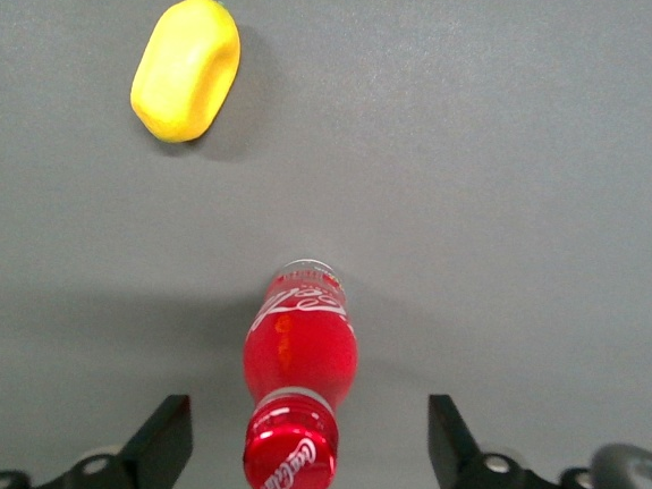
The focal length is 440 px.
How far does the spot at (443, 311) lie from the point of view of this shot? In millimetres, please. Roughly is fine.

304

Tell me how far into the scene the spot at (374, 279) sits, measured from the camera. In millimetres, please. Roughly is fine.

298

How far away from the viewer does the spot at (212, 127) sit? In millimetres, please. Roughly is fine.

279

